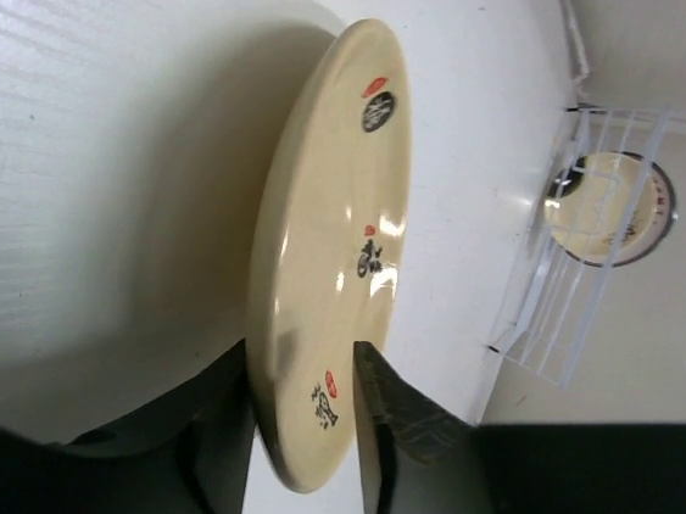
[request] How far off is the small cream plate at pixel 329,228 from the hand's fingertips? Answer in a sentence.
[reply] The straight-line distance between the gripper tips and the small cream plate at pixel 329,228 is 0.044 m.
